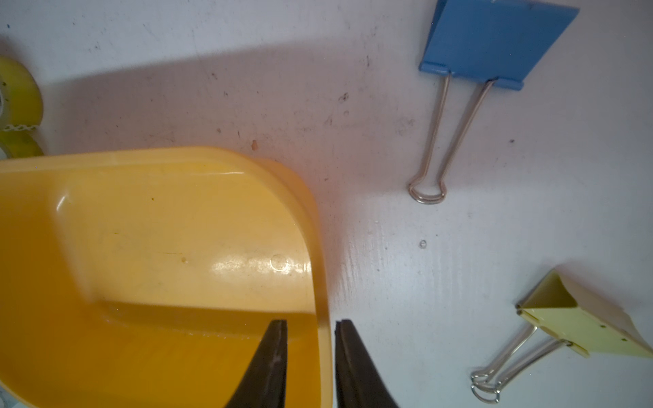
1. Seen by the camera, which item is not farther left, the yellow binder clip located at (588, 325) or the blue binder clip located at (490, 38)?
the yellow binder clip
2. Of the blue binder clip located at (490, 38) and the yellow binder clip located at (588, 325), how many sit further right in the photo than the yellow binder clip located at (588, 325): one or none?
none
